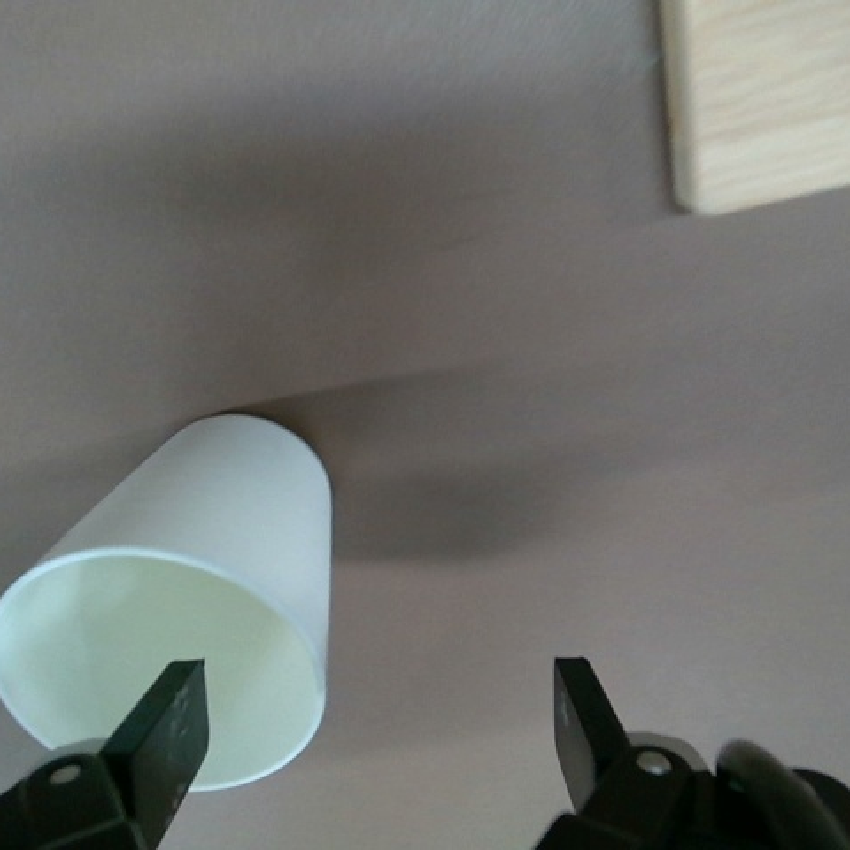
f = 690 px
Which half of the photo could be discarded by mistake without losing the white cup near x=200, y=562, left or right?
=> Right.
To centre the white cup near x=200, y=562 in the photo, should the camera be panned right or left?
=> Left.
